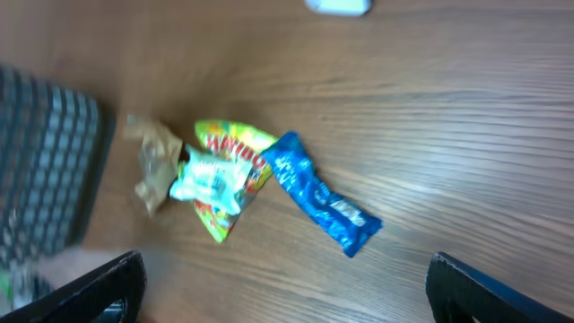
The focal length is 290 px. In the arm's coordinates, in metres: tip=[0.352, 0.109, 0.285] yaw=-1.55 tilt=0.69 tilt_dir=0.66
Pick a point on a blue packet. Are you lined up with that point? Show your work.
Blue packet: at (342, 219)
Going straight down, the gripper lands at: (389, 211)
Offset right in the picture ≈ -0.052 m
Offset up in the picture ≈ -0.009 m
Picture right, in the arm's axes = (cos(yaw), sin(yaw)) = (cos(-1.55), sin(-1.55)) = (0.021, -1.000)
Picture up, in the arm's axes = (-sin(yaw), cos(yaw)) = (1.000, 0.021)
Move = offset right · picture right + offset up · picture up = -0.052 · (0.021, -1.000) + (-0.009) · (1.000, 0.021) = (-0.010, 0.052) m
Target = tip + move = (0.352, 0.109) + (-0.010, 0.052) = (0.342, 0.161) m
Length of the move = √((-0.010)² + 0.052²) = 0.053 m
Lined up (within 0.02 m)? 0.053 ≥ 0.02, so no
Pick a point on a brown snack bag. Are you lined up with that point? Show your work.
Brown snack bag: at (160, 151)
Going straight down, the gripper lands at: (389, 211)
Offset right in the picture ≈ -0.349 m
Offset up in the picture ≈ 0.088 m
Picture right, in the arm's axes = (cos(yaw), sin(yaw)) = (cos(-1.55), sin(-1.55)) = (0.021, -1.000)
Picture up, in the arm's axes = (-sin(yaw), cos(yaw)) = (1.000, 0.021)
Move = offset right · picture right + offset up · picture up = -0.349 · (0.021, -1.000) + 0.088 · (1.000, 0.021) = (0.081, 0.351) m
Target = tip + move = (0.352, 0.109) + (0.081, 0.351) = (0.433, 0.460) m
Length of the move = √(0.081² + 0.351²) = 0.360 m
Lined up (within 0.02 m)? 0.360 ≥ 0.02, so no
